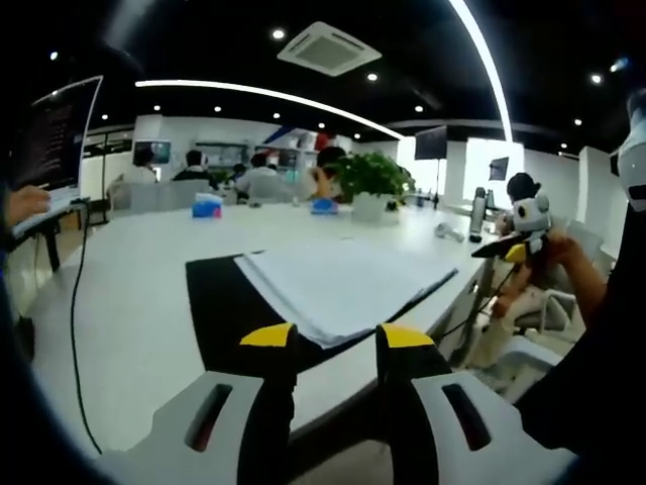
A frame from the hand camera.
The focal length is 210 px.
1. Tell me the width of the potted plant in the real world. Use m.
0.29 m
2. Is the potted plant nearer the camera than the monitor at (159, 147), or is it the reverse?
the potted plant
